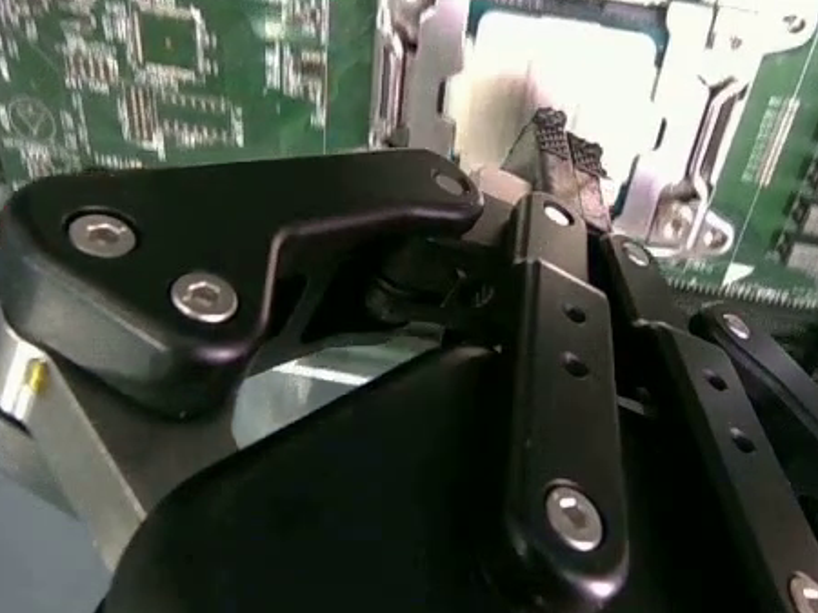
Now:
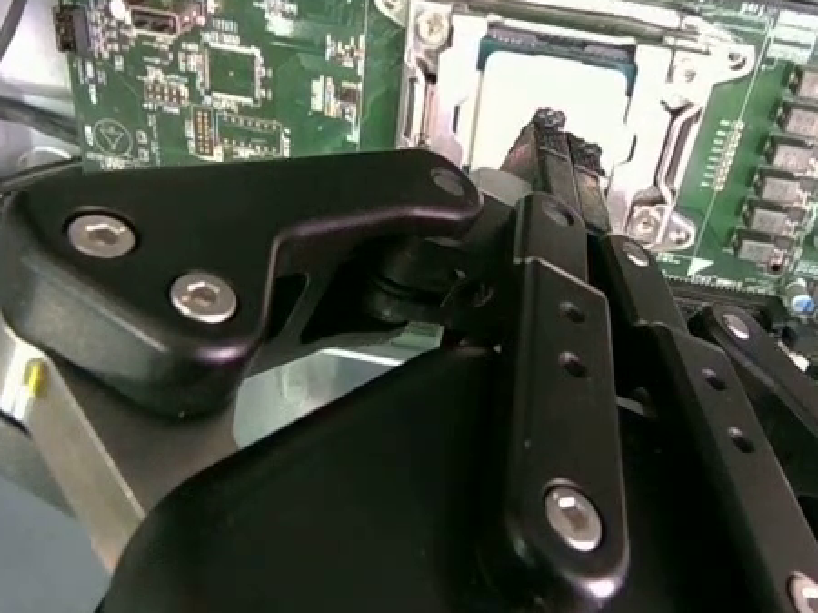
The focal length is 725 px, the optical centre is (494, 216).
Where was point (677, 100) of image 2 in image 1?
[717, 75]
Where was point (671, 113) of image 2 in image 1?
[710, 90]
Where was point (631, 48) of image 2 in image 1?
[661, 8]
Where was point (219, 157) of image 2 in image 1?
[159, 143]
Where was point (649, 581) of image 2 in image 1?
on the gripper
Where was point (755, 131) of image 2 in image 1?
[812, 112]
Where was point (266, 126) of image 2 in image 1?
[213, 106]
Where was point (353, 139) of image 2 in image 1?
[318, 121]
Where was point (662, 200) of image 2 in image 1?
[695, 196]
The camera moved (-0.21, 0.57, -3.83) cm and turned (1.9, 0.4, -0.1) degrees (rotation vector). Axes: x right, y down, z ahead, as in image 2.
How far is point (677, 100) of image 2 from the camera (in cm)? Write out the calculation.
In image 1: (717, 75)
Lens distortion: small
Corrected for the turn = (717, 75) rotated by (-1.9, -0.4, 0.1) degrees = (710, 100)
Disparity in x = 710 − 677 = 33 px
Pixels from centre = 710 − 494 = 216 px
Depth = (focal length × move right − pixels from centre × move ahead) ÷ disparity = (725 × (-0.21) − 216 × (-3.83)) ÷ 33 = (-152.25 − (-827.28)) ÷ 33 = 675.03 ÷ 33 = 20.5 cm
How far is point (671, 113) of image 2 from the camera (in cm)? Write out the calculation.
In image 1: (710, 90)
Lens distortion: small
Corrected for the turn = (710, 90) rotated by (-1.9, -0.4, 0.1) degrees = (704, 115)
Disparity in x = 704 − 671 = 33 px
Pixels from centre = 704 − 494 = 210 px
Depth = (focal length × move right − pixels from centre × move ahead) ÷ disparity = (725 × (-0.21) − 210 × (-3.83)) ÷ 33 = (-152.25 − (-804.3)) ÷ 33 = 652.05 ÷ 33 = 19.8 cm
